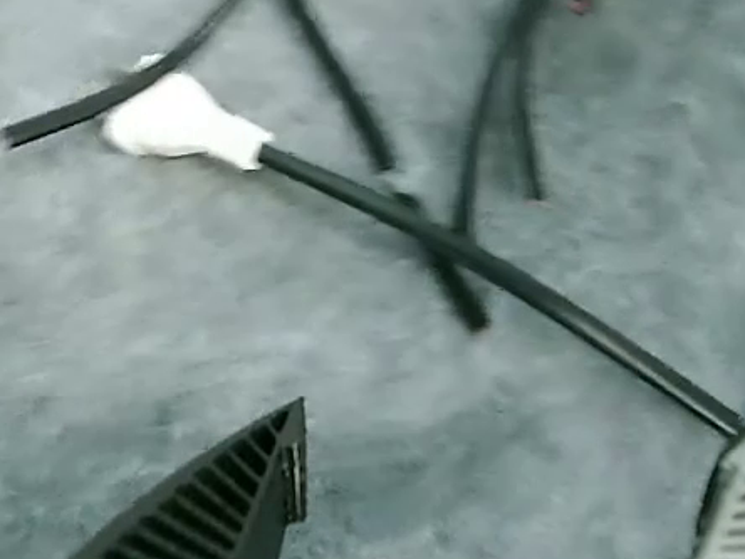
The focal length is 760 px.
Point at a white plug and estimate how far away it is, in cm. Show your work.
Pixel: (168, 121)
Edge pixels: (185, 154), (194, 79)
Size in pixels = sqrt((194 - 185)^2 + (154 - 79)^2) = 76 px
Real size ≈ 1.8 cm
Distance = focal length * real size / size in pixels = 760 * 1.8 / 76 = 18.0 cm
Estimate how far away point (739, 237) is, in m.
0.160
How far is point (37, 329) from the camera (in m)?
0.190
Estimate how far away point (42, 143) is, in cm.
20.1
